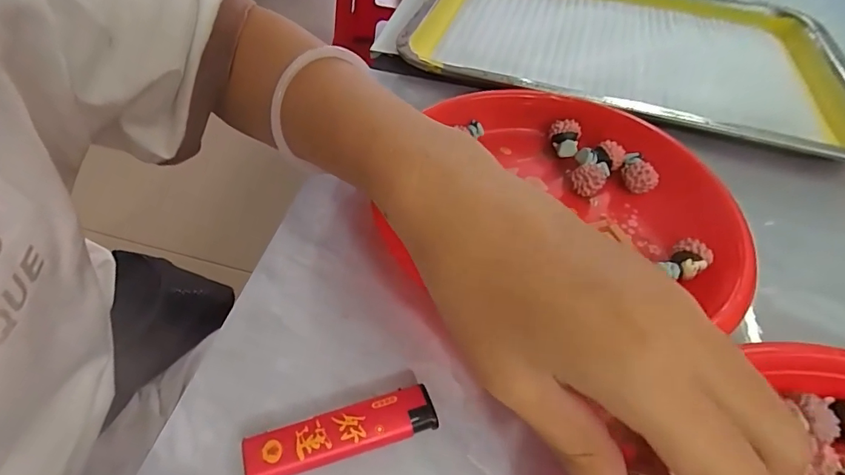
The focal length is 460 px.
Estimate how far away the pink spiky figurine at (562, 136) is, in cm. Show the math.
Edge pixels: (564, 119), (564, 158)
Physical span ≈ 2.6 cm
Span in the image = 158 - 119 = 39 px
Depth = focal length * physical span / span in the image = 460 * 2.6 / 39 = 30.7 cm
